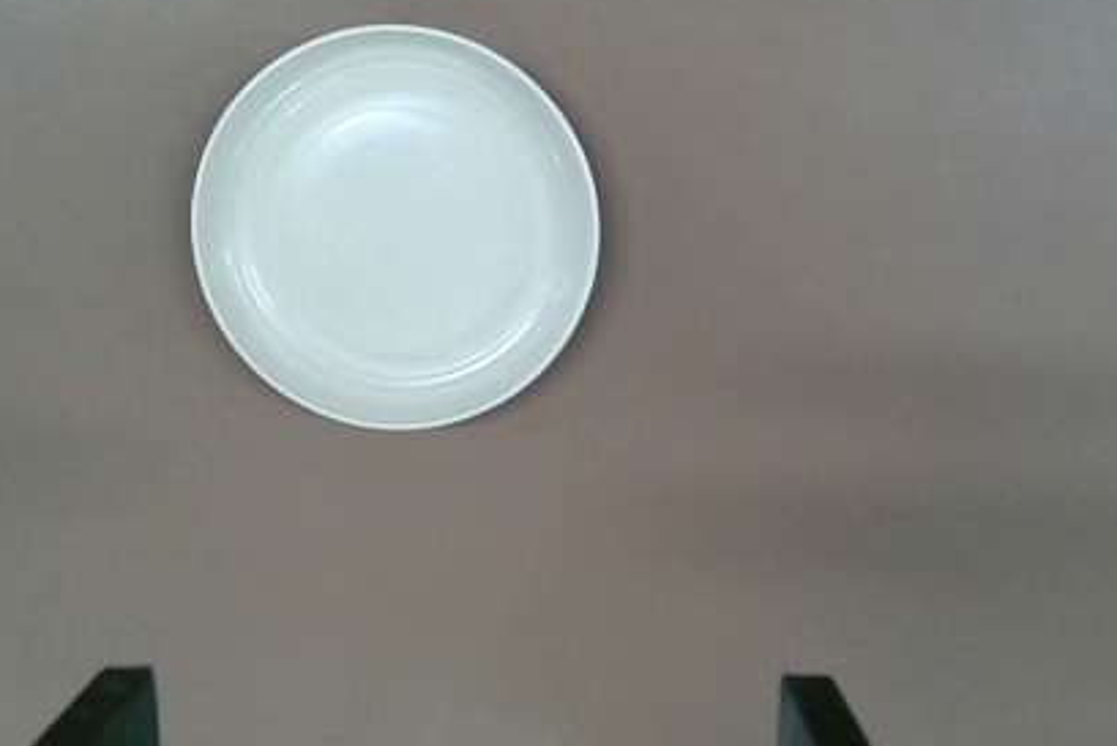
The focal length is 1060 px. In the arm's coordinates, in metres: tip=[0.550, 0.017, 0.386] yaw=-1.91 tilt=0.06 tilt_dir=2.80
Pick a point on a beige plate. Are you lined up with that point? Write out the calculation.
Beige plate: at (397, 228)
Where the gripper would land: (519, 298)
Error right in the image ≈ -0.061 m
Error up in the image ≈ 0.037 m
Image right, in the arm's axes = (cos(yaw), sin(yaw)) = (cos(-1.91), sin(-1.91)) = (-0.333, -0.943)
Image up, in the arm's axes = (-sin(yaw), cos(yaw)) = (0.943, -0.333)
Move = error right × image right + error up × image up = -0.061 × (-0.333, -0.943) + 0.037 × (0.943, -0.333) = (0.055, 0.045) m
New position = tip + move = (0.550, 0.017) + (0.055, 0.045) = (0.605, 0.062) m
Length of the move = √(0.055² + 0.045²) = 0.071 m
Lined up (within 0.02 m)? 0.071 ≥ 0.02, so no
